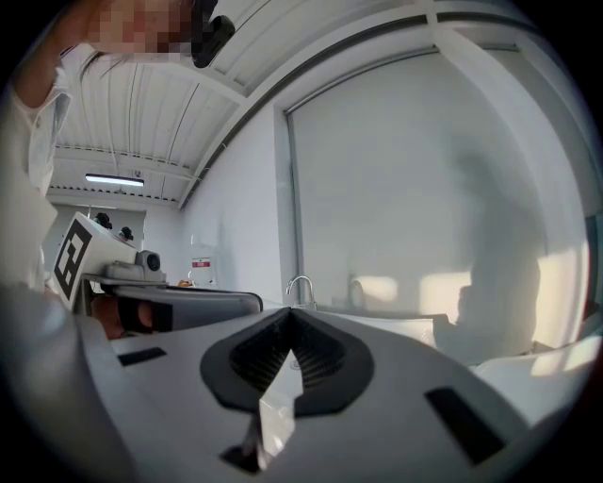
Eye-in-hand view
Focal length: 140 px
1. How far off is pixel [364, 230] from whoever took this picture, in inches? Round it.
About 26 in.
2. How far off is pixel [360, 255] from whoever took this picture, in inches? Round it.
About 27 in.
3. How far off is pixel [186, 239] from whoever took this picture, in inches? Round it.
About 101 in.
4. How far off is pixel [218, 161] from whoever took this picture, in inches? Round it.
About 63 in.
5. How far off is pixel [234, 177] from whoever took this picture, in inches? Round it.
About 49 in.
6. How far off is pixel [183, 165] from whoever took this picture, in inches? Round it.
About 70 in.
